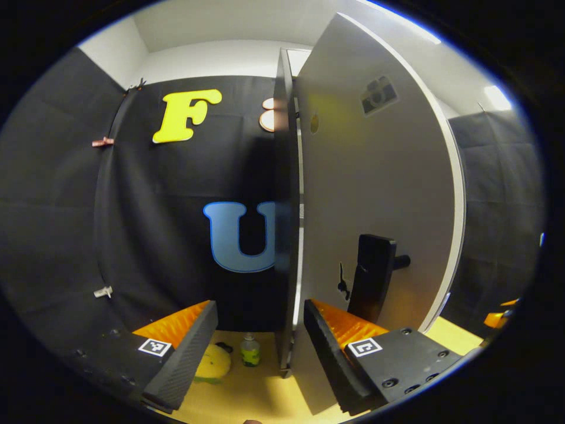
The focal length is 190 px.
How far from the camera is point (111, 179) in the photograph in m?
0.542

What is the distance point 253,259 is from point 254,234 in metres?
0.109

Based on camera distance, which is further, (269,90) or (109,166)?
(269,90)

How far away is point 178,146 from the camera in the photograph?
2.044 ft

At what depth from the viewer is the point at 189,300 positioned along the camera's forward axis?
2.044ft

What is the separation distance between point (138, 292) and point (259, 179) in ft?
2.527

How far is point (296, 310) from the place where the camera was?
32.0 centimetres

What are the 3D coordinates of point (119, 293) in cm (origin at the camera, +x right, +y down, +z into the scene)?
(-72.6, 42.5, 53.3)

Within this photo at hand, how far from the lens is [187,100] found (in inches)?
24.70

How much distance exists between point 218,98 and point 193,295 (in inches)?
38.03

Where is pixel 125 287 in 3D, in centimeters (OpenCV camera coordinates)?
(-68.5, 38.5, 55.2)

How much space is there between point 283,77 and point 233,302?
0.850 meters

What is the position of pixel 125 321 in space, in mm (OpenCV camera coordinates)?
(-723, 599, 500)

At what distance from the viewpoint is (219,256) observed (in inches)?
25.67

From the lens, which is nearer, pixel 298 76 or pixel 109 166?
pixel 298 76

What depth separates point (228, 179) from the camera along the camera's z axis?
662mm

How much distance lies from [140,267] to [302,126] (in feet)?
2.626

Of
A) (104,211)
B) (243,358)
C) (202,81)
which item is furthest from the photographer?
(202,81)

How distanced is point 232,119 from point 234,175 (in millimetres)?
279

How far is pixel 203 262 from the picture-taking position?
2.099 feet

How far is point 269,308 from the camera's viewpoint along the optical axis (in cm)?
68.6

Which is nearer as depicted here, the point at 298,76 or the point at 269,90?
the point at 298,76

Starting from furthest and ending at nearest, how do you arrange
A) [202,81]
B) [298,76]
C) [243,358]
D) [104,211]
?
[202,81]
[104,211]
[243,358]
[298,76]
